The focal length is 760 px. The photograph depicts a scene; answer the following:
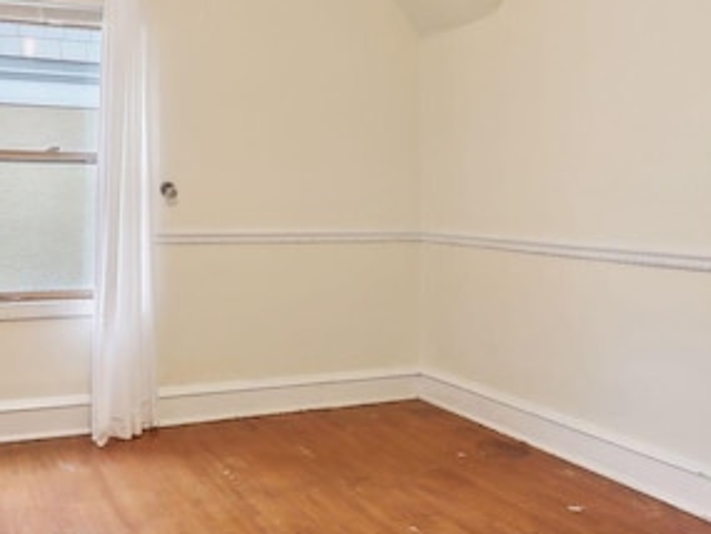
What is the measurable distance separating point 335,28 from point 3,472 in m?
2.60

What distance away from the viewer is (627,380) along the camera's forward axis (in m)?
3.11

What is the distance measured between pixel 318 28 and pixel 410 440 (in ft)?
6.76

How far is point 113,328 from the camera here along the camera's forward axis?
3288 millimetres

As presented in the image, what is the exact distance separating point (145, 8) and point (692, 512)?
9.59 ft

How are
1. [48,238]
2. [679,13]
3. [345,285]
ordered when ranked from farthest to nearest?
[345,285], [48,238], [679,13]

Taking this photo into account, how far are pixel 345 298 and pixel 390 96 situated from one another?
3.63 feet

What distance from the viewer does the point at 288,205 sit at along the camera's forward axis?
3833mm

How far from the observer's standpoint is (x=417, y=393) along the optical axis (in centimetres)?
424

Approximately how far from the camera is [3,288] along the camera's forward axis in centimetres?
327

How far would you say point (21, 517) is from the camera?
8.32 feet

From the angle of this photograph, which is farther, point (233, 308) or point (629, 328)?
point (233, 308)

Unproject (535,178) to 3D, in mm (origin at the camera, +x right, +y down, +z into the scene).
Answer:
(778, -404, 3476)

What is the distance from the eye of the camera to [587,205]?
3.23m

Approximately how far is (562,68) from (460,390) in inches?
64.7

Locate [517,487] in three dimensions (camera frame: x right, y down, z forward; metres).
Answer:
(0.59, 0.82, 3.03)

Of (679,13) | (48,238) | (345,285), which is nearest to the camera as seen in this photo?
(679,13)

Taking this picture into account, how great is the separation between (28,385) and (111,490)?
0.79 meters

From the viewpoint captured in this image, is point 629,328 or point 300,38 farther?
point 300,38

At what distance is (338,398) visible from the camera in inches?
159

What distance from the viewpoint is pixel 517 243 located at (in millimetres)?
3578

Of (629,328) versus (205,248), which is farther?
(205,248)

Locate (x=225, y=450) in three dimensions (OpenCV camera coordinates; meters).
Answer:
(-0.57, 0.78, 3.29)
